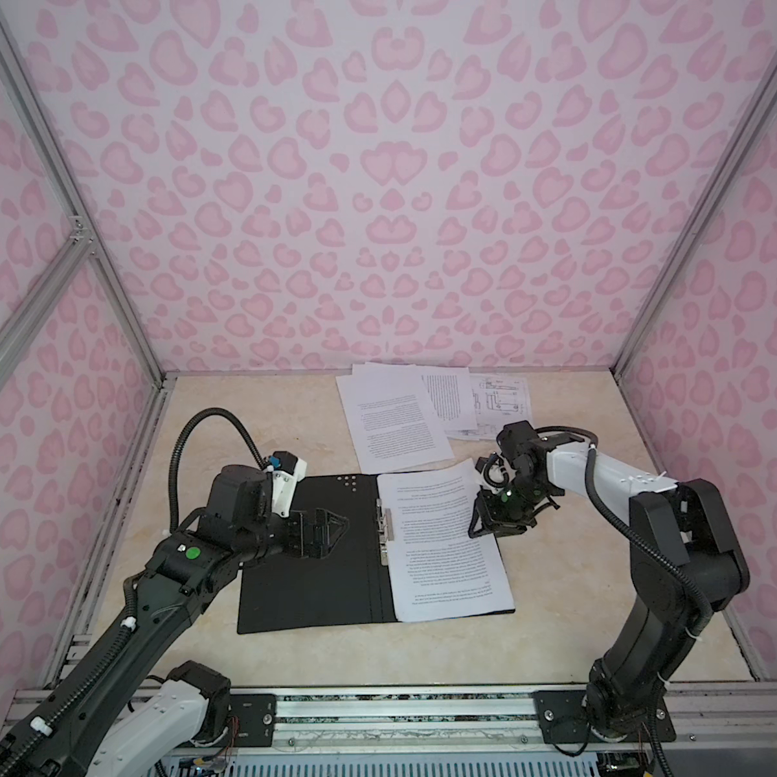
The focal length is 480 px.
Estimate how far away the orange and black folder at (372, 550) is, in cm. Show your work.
True size ≈ 31.2 cm
Endpoints: (368, 472), (376, 627)
Apparent size = √((376 - 368)² + (627 - 472)²) = 155 px
Depth = focal length × true size / apparent size = 480 × 31.2 / 155 = 96.6 cm
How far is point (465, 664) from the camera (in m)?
0.806
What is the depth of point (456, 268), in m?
1.051
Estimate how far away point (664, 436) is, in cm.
110.5
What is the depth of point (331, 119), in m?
0.836
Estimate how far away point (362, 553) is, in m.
0.913
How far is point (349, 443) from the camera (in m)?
1.096
